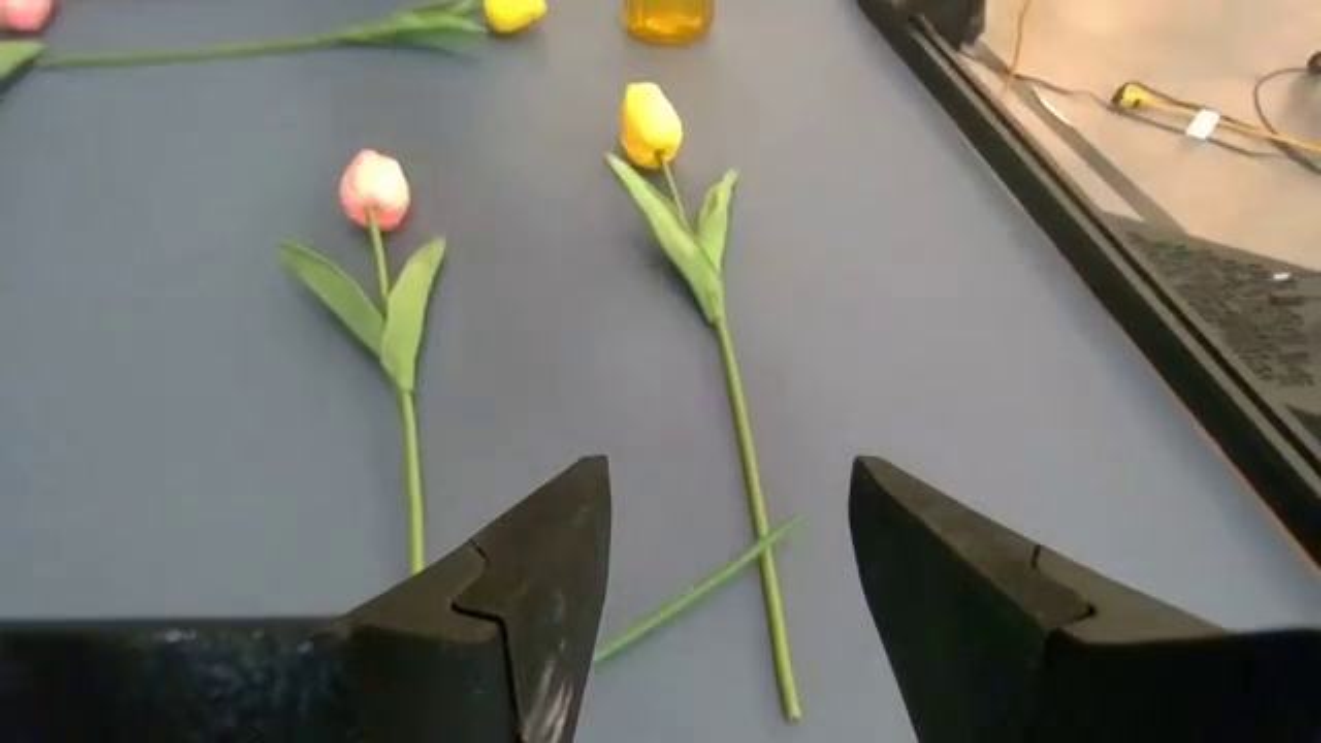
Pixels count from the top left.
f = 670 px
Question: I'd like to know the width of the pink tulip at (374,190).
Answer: 0.036 m

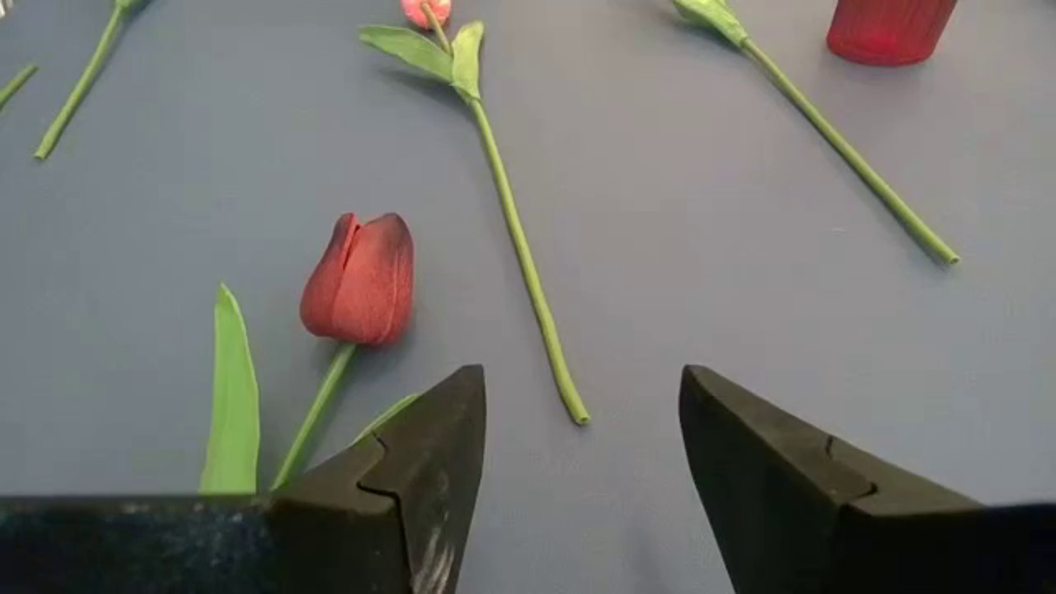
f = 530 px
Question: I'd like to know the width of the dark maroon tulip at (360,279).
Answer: 0.033 m

